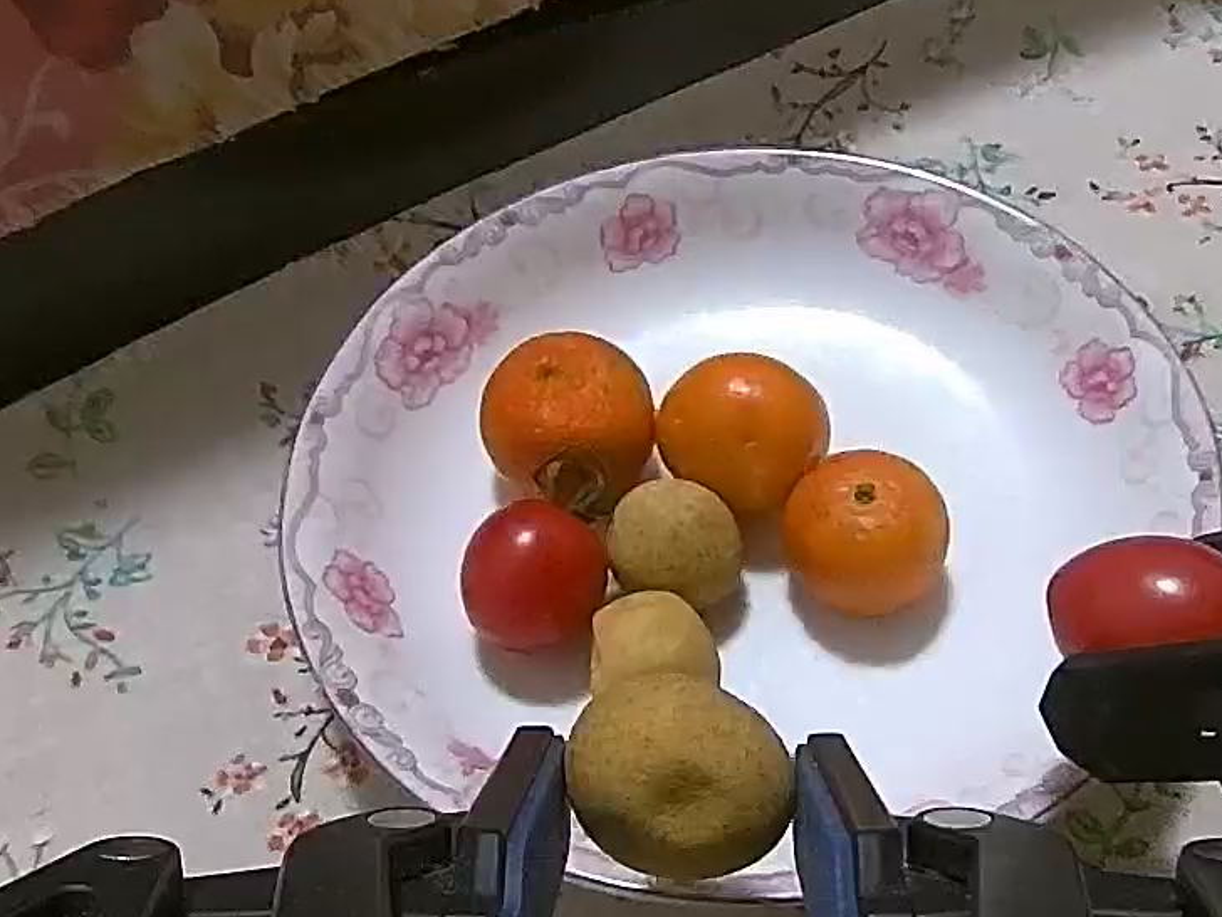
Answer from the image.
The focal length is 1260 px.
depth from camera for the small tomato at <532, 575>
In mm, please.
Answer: 225 mm
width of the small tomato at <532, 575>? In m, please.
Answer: 0.026 m
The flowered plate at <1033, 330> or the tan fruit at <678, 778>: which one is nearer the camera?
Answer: the tan fruit
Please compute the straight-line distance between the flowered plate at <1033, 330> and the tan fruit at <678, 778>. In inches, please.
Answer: 6.3 in
